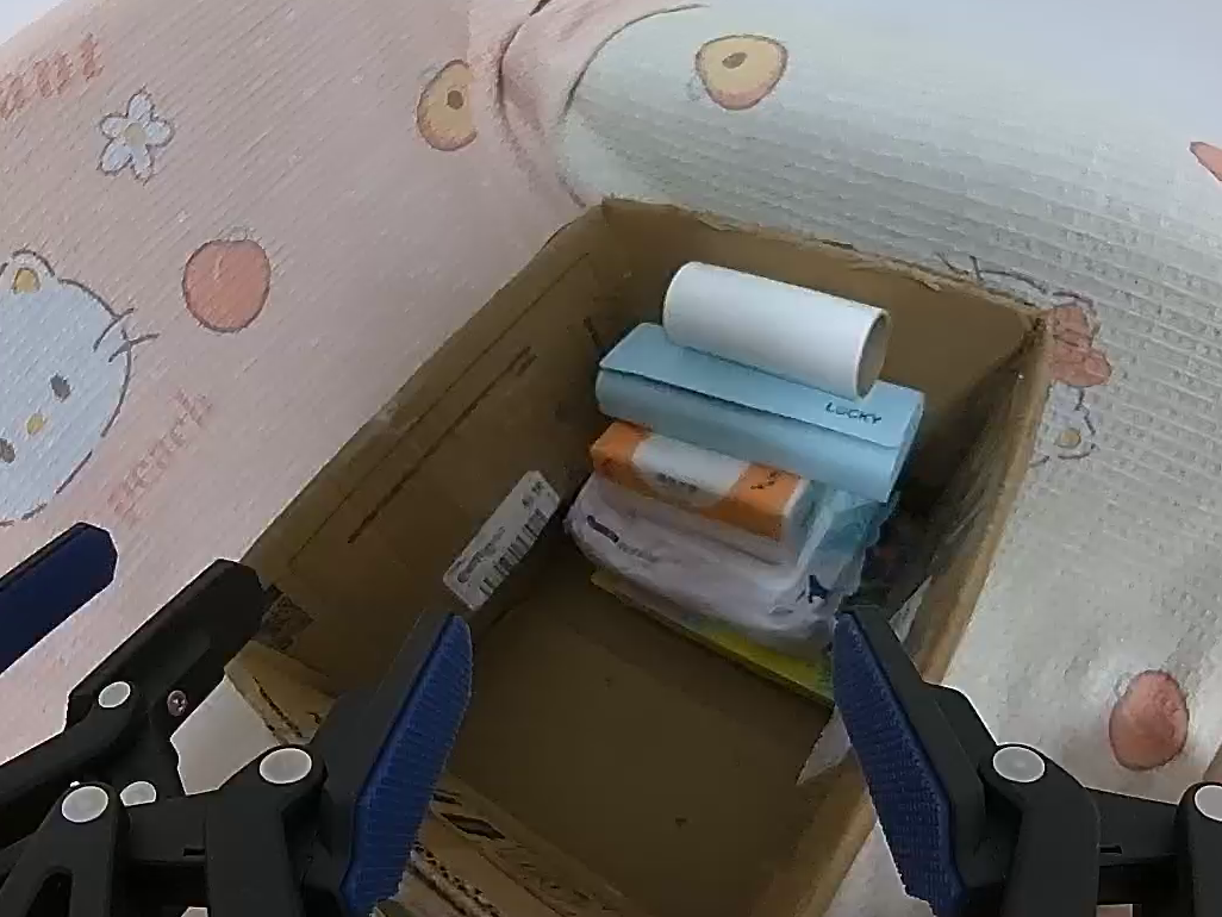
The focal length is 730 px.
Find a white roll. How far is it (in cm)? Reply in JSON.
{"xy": [775, 326], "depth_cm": 32.9}
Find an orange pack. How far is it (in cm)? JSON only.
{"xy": [704, 487], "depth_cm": 35.3}
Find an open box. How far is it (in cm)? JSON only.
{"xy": [359, 505], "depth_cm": 31.9}
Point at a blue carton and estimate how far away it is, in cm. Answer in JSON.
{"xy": [764, 416], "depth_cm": 34.1}
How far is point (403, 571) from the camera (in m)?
0.35
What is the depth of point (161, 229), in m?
0.39
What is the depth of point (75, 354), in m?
0.36
